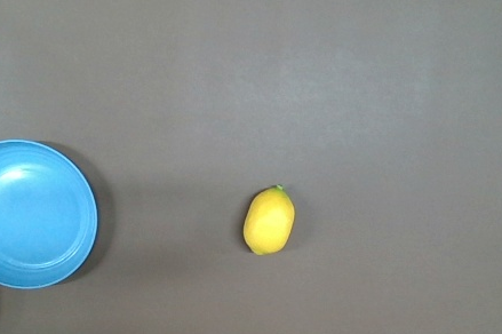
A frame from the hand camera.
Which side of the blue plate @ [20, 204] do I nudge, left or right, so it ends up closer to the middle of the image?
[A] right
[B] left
B
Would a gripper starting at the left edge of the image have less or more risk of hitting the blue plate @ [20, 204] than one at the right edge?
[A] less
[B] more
B
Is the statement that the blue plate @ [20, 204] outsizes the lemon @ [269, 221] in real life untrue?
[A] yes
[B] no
B
